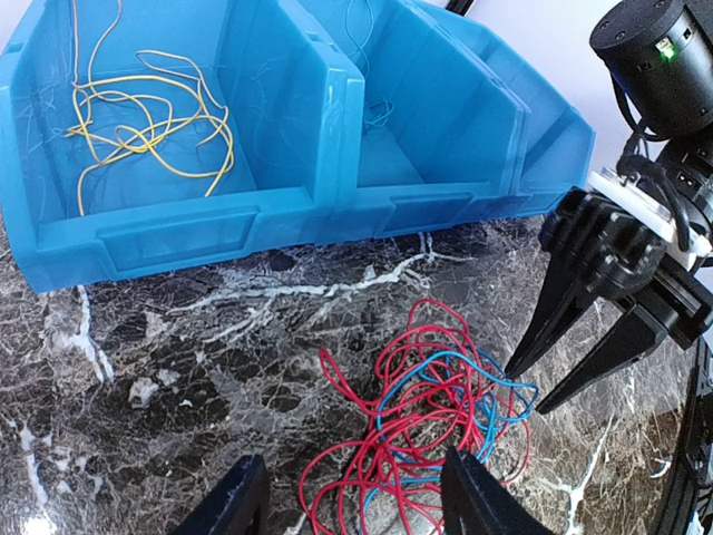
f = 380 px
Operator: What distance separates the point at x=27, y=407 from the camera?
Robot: 5.1 inches
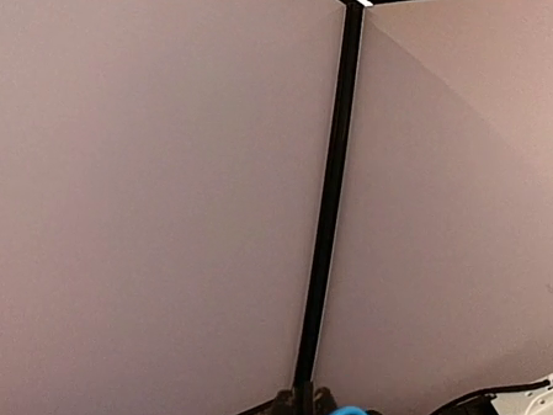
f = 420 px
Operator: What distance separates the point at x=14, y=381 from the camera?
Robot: 20.0 inches
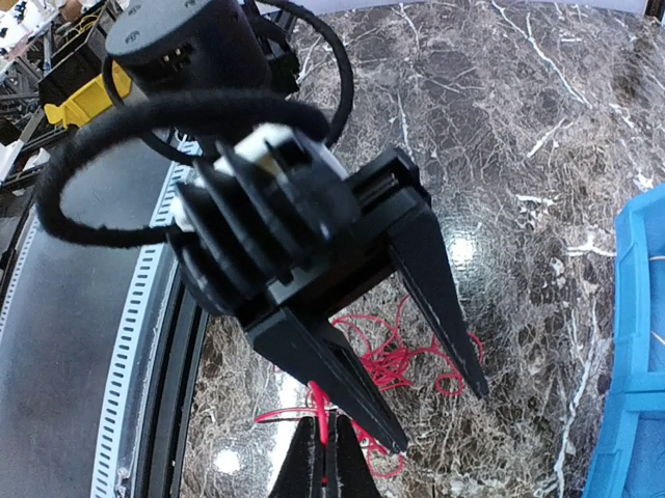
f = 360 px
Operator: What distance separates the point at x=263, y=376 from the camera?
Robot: 11.9 inches
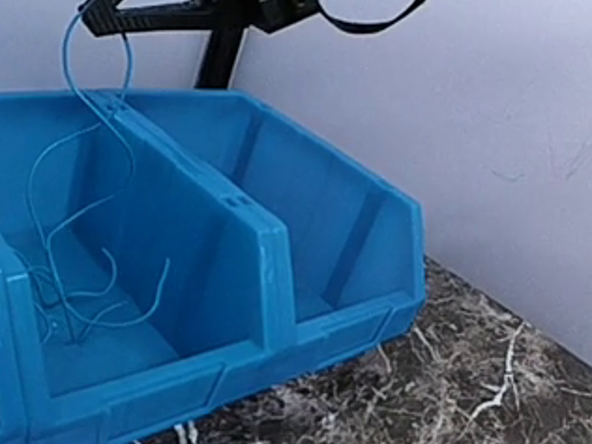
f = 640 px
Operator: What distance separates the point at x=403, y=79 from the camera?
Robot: 28.5 inches
